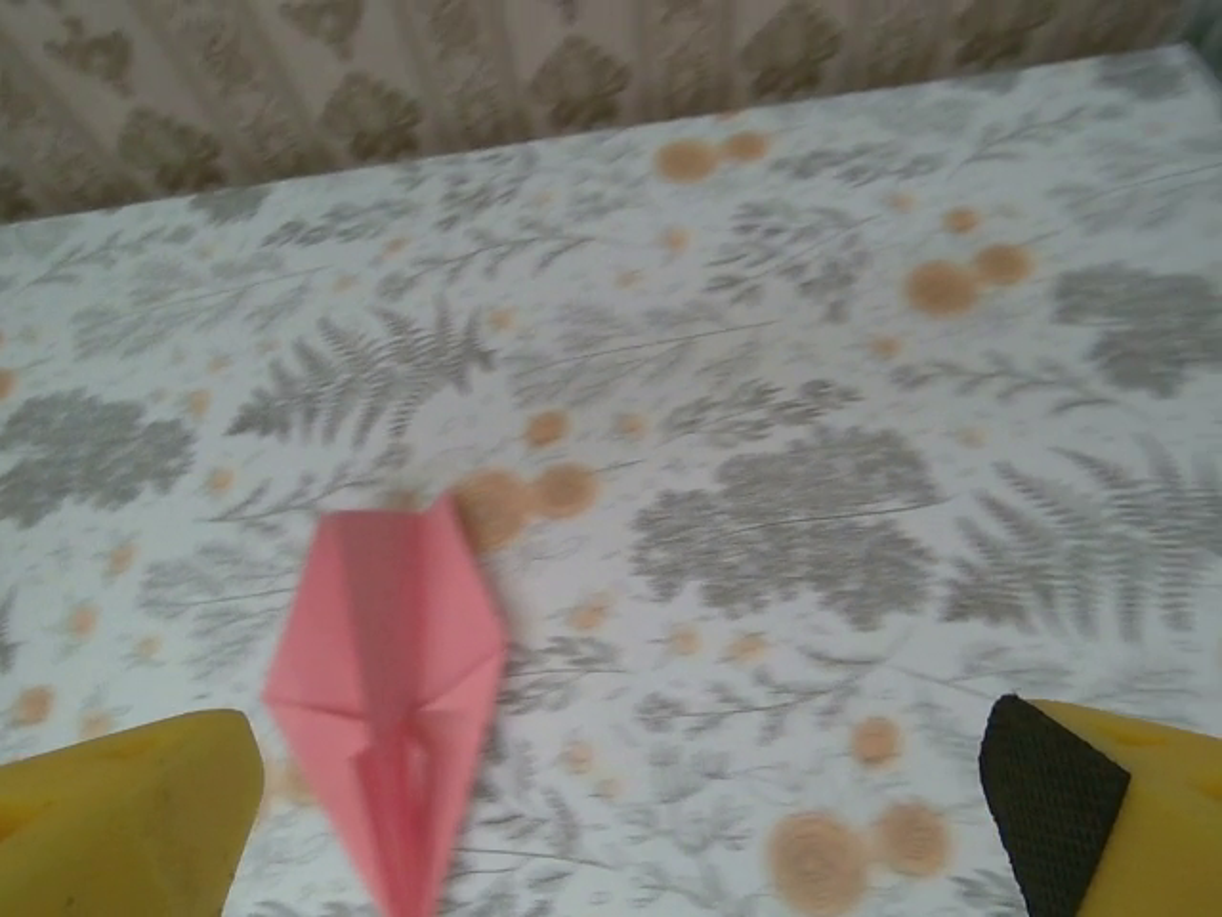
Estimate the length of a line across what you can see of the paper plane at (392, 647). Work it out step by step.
Real size ≈ 15.4 cm
Edge pixels: (340, 842), (430, 506)
Apparent size = √((430 − 340)² + (842 − 506)²) = 348 px
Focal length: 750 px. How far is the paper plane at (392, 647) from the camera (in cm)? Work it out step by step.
Distance = focal length × real size ÷ apparent size = 750 × 15.4 ÷ 348 = 33.2 cm
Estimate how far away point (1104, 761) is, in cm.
7.3
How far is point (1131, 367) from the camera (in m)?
0.388
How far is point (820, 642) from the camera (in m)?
0.341
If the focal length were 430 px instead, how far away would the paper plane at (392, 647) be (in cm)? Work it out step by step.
Distance = focal length × real size ÷ apparent size = 430 × 15.4 ÷ 348 = 19.0 cm
